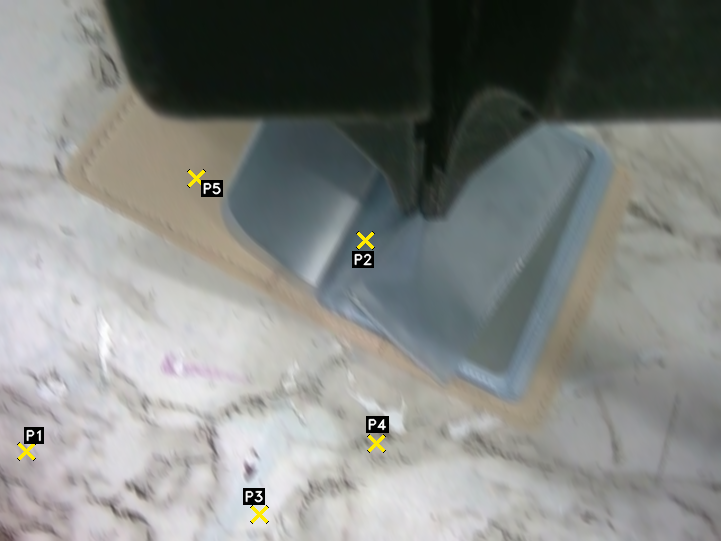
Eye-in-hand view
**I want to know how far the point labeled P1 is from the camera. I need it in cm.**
14.5 centimeters

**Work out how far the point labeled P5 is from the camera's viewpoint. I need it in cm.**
16.3 centimeters

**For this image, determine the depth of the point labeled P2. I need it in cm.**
15.5 centimeters

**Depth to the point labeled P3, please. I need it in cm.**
14.7 centimeters

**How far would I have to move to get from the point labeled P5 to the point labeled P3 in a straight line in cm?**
10.6 centimeters

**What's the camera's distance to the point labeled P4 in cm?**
15.3 centimeters

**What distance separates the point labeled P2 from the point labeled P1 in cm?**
11.3 centimeters

